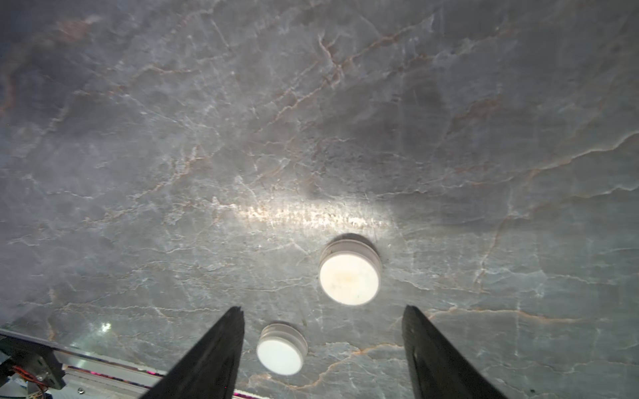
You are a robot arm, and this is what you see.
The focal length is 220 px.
[request] to reach the white cap at (351, 263) do the jaws go right?
[reply] yes
